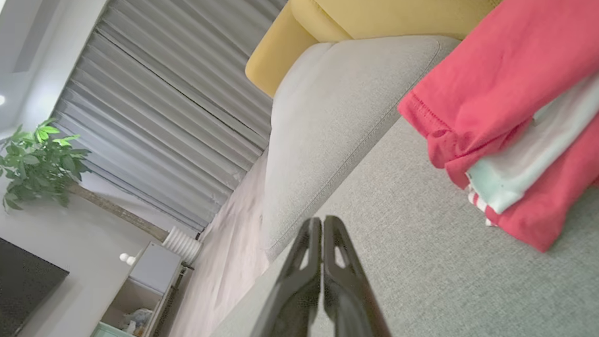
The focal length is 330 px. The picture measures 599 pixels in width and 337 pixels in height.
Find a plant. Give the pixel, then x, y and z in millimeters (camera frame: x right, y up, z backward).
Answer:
[38, 162], at (-2321, 52, -2991)

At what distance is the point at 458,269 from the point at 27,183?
378.5 cm

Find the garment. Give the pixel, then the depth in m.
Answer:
[588,58], 0.137 m

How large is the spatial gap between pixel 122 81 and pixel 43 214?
1525 millimetres

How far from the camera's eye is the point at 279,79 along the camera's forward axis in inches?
110.87

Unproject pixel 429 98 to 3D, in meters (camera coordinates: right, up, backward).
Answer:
(0.093, 0.050, -0.234)

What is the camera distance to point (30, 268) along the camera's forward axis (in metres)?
2.375

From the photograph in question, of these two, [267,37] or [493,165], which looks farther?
[267,37]

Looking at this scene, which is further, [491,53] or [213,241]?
[213,241]

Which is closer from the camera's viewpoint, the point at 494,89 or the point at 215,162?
the point at 494,89

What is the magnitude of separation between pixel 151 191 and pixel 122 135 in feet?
2.293

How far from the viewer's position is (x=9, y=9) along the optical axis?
2.883 metres

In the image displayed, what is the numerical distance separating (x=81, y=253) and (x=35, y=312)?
29.60 inches

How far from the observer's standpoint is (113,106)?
365.3cm

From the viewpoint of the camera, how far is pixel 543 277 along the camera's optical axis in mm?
141

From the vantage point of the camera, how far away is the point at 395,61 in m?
0.620

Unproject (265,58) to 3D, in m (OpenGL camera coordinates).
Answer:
(-0.274, 0.891, -2.764)

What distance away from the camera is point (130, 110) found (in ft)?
12.043

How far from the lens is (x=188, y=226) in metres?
4.119
